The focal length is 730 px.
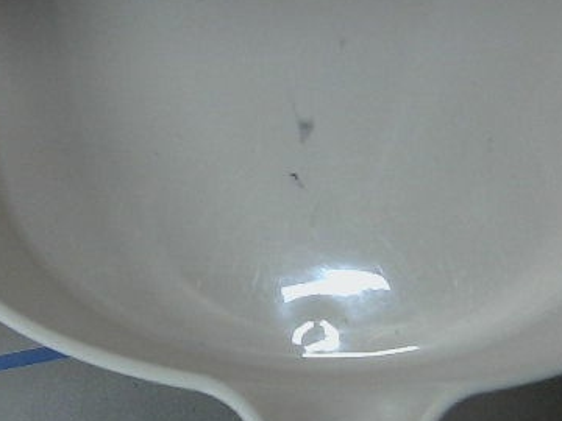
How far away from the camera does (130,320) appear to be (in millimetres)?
199

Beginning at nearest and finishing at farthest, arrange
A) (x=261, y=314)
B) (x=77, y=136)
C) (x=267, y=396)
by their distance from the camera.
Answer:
(x=267, y=396) < (x=261, y=314) < (x=77, y=136)

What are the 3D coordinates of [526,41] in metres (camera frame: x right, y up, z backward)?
(0.080, 0.055, -0.240)

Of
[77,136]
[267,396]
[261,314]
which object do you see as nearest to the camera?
[267,396]

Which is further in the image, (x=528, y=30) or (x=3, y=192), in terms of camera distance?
(x=528, y=30)

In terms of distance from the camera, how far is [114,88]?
23.3cm

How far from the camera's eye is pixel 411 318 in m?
0.205

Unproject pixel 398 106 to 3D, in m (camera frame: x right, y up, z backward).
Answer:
(0.037, 0.033, -0.232)

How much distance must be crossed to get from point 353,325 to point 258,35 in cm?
10.0

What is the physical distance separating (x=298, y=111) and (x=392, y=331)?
7.6cm

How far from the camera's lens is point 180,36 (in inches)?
9.36

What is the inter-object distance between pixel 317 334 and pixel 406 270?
1.33 inches

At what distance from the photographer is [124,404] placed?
18.06 inches

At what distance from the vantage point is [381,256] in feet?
0.705

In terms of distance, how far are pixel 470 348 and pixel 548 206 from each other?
54mm

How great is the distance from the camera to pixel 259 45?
23.7 centimetres

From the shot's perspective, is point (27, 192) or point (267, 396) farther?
point (27, 192)

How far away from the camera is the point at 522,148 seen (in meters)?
0.229

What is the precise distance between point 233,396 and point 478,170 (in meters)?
0.114

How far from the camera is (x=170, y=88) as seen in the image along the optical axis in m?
0.233

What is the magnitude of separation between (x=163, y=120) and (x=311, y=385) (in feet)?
0.348

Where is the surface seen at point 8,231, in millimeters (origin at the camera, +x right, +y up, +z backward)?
(-75, -6, -200)
